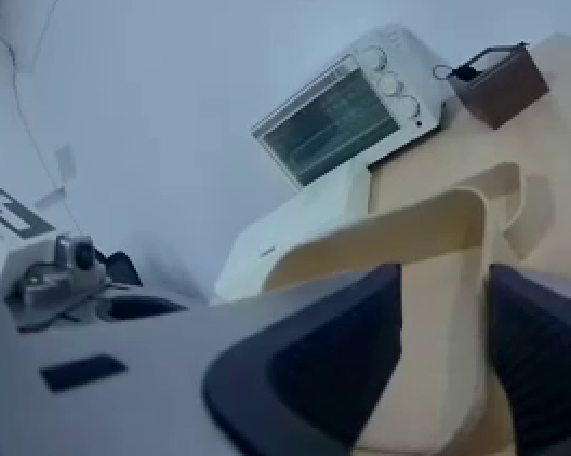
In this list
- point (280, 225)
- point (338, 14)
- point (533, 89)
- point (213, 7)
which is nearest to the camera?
point (533, 89)

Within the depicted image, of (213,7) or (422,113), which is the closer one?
(422,113)

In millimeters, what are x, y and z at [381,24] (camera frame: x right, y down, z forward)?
(223, -539, 746)

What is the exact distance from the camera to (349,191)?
59.2cm

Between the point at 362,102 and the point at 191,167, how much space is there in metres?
0.934

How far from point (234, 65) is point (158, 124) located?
1.630 feet

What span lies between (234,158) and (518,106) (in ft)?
3.392

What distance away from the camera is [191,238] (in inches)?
67.47

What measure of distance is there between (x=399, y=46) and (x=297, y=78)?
1.325 ft

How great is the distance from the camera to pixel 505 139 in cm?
40.8

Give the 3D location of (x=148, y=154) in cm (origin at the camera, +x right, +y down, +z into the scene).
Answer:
(-61.8, -28.7, 153.5)

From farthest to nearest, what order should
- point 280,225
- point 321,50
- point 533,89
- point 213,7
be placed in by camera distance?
point 213,7
point 321,50
point 280,225
point 533,89

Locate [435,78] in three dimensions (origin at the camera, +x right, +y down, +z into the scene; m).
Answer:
(0.381, -0.389, 0.746)

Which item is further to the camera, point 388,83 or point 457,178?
point 388,83

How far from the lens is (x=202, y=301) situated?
2029 millimetres

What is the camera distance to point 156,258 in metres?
2.004

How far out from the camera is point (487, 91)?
422 millimetres

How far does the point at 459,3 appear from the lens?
2.002 ft

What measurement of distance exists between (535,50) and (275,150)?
725mm

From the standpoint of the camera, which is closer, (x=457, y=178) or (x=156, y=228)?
(x=457, y=178)

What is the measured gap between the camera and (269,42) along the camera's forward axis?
942 millimetres

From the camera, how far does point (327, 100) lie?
70.0 cm

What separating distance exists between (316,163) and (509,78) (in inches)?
20.29
